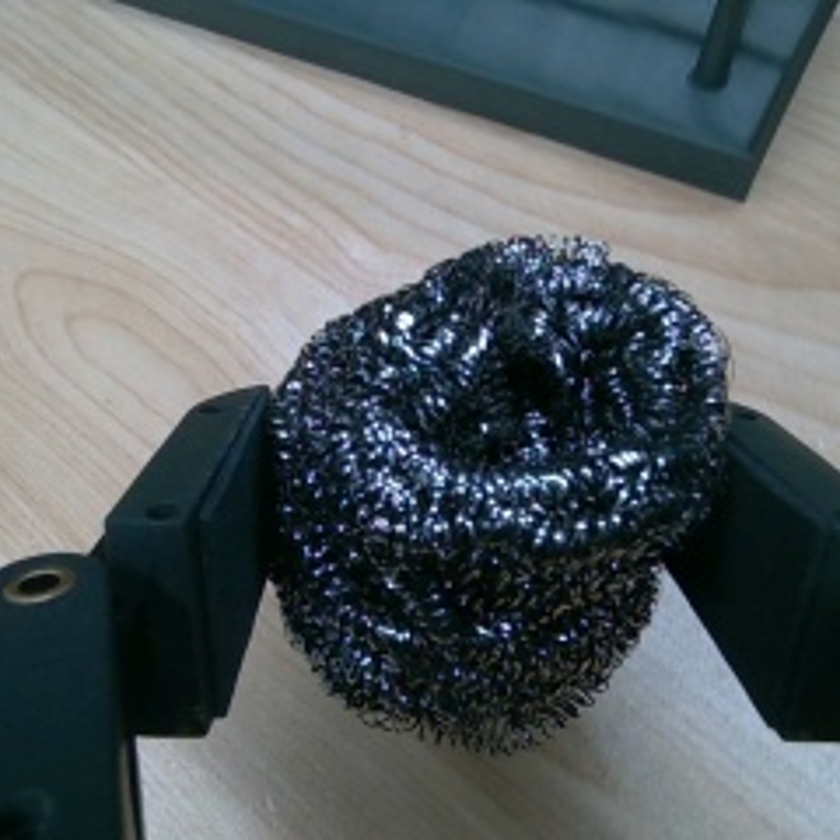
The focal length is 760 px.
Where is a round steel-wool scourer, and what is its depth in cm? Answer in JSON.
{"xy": [498, 411], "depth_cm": 8.6}
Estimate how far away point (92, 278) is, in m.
0.191
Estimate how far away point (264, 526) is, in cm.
9.4
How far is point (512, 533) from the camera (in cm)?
7.2
